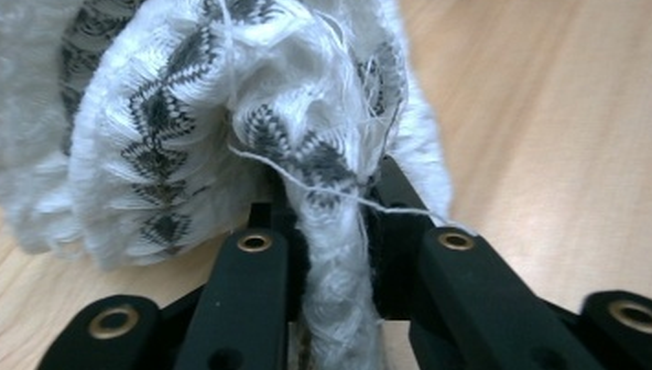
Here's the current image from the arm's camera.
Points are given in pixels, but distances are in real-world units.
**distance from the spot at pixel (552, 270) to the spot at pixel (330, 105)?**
3.7 inches

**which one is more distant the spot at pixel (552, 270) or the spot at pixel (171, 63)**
The spot at pixel (552, 270)

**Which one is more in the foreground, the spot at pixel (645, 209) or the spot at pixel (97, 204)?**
The spot at pixel (97, 204)

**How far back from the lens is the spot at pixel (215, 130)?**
3.0 inches

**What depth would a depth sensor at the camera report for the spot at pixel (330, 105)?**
2.9 inches

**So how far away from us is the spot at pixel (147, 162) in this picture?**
2.9 inches

